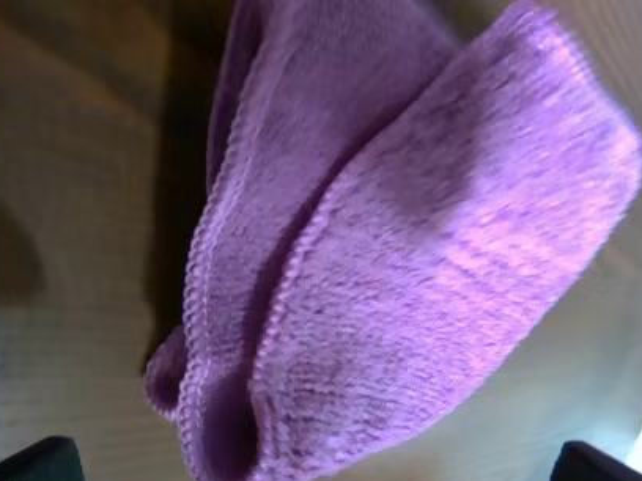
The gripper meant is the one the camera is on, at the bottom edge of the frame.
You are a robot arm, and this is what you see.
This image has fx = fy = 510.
Input: What is the projected distance from the fingertips to the cloth at (427, 159) along the approach direction? Reply in plain English.
Output: That'd be 3.3 cm.
Input: Tell me if the tool tip is pointed at the cloth at (427, 159) with no more than 4 cm of miss.
Output: nope
